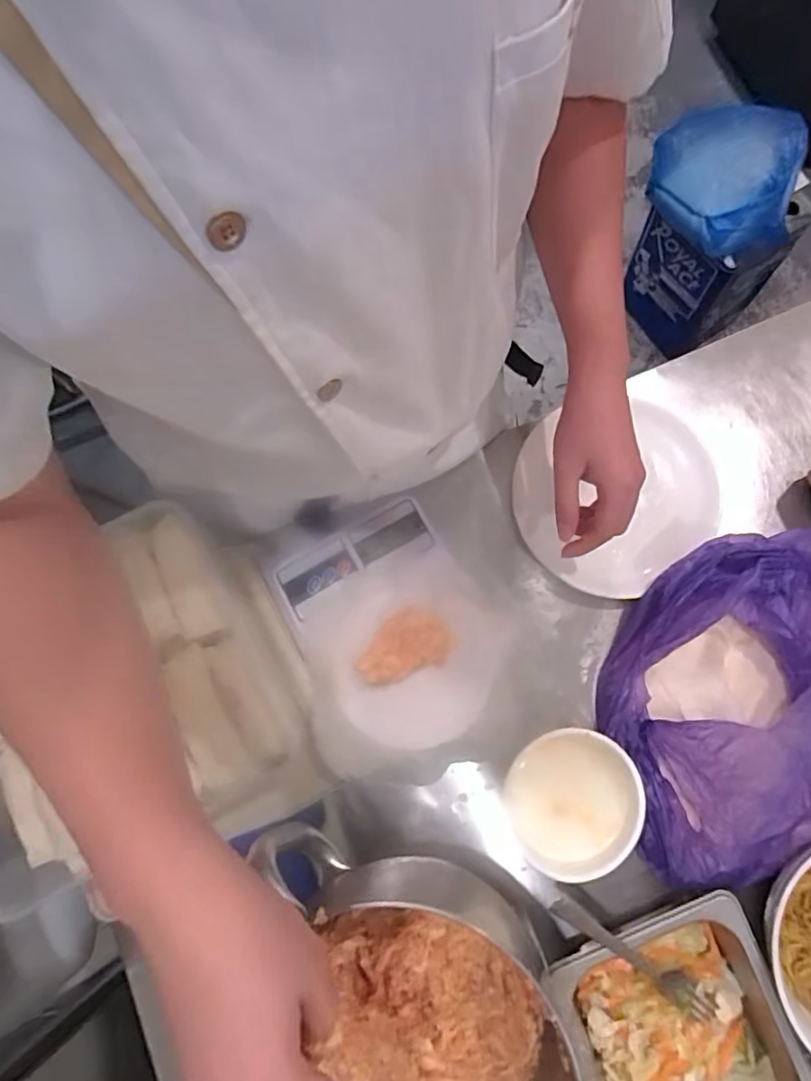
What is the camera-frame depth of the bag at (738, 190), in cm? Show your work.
Opposite edges: (648, 181), (797, 180)
Actual span across the view ≈ 26.9 cm
Span in the image = √((797 - 648)² + (181 - 180)²) = 149 px
Focal length ≈ 580 px
Distance from the camera = focal length · actual span / span in the image = 580 · 26.9 / 149 = 104.7 cm
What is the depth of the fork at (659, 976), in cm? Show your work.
Opposite edges: (557, 898), (714, 1016)
Actual span across the view ≈ 15.2 cm
Span in the image = √((714 - 557)² + (1016 - 898)²) = 196 px
Distance from the camera = focal length · actual span / span in the image = 580 · 15.2 / 196 = 45.0 cm
